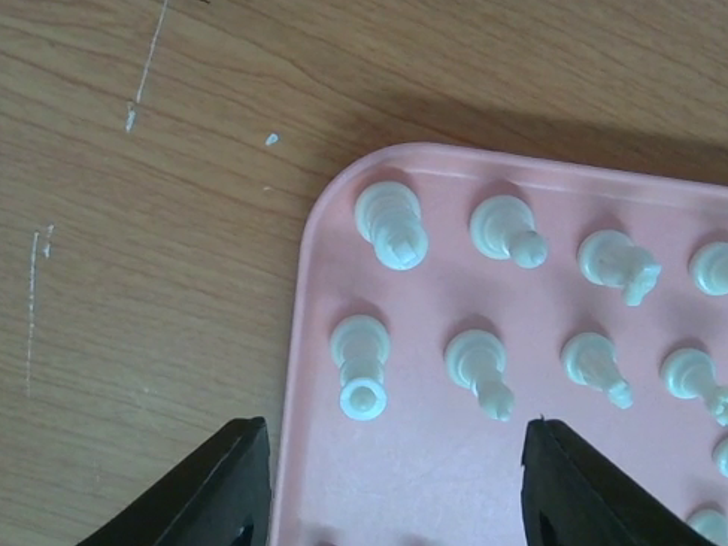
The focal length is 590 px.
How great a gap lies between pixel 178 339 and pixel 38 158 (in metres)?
0.067

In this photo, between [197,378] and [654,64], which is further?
[197,378]

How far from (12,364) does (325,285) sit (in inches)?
4.03

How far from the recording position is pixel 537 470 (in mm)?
87

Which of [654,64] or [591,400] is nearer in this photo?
[654,64]

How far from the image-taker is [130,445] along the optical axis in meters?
0.200

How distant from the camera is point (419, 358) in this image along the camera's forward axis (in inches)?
7.56

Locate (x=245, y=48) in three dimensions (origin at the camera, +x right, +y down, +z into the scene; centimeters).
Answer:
(-3.3, -6.4, 16.4)

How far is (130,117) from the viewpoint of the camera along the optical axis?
16.8cm

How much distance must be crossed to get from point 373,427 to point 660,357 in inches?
3.98

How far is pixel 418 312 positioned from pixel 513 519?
90 millimetres

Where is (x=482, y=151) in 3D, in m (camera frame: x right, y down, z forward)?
(0.033, -0.034, 0.161)

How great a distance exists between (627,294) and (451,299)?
0.173 ft

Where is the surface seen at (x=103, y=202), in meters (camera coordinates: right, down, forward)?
(-0.077, -0.021, 0.175)

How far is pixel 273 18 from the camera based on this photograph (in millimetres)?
162

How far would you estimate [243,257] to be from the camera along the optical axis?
18.2 cm

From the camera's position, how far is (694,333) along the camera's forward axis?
19.4 centimetres

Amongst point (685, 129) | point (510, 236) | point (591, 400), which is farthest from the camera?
point (591, 400)

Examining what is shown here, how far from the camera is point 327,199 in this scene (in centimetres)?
16.3

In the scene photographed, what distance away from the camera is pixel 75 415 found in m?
0.196

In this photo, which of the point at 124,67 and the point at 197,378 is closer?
the point at 124,67

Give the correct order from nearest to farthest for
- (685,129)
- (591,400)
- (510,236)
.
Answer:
(510,236), (685,129), (591,400)

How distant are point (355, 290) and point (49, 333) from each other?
0.316 ft
